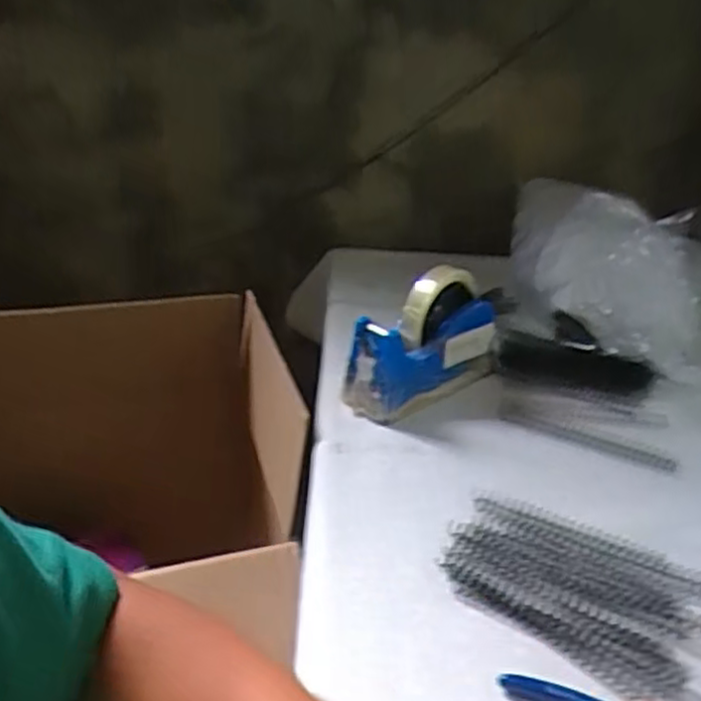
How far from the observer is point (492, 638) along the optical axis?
0.457m

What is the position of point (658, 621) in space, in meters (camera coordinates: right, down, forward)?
(0.202, 0.178, 0.474)

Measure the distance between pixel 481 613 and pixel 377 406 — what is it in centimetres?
22.5

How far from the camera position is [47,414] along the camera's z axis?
750mm

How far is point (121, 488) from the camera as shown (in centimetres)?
75.4

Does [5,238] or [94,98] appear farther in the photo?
[5,238]

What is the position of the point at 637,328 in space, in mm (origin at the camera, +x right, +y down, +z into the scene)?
(291, -23, 730)

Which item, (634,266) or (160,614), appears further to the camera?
(634,266)

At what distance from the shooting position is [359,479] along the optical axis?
592 millimetres

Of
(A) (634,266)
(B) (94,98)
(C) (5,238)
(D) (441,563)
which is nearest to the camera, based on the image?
(D) (441,563)

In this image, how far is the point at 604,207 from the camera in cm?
77.1

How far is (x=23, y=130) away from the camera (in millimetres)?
1013

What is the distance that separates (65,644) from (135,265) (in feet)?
2.803

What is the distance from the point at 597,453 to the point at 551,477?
6.0cm

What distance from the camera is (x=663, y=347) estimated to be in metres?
0.730

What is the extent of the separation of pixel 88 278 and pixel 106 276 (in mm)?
33

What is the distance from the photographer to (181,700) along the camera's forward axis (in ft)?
1.018

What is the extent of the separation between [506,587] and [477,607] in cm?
2.7

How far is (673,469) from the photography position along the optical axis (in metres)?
0.621

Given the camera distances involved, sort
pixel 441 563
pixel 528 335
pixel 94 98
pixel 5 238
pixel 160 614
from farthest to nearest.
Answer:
pixel 5 238 → pixel 94 98 → pixel 528 335 → pixel 441 563 → pixel 160 614

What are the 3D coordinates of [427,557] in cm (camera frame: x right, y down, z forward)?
(5.4, 14.7, 51.1)

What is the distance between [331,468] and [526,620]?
203 millimetres

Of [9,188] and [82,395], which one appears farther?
[9,188]
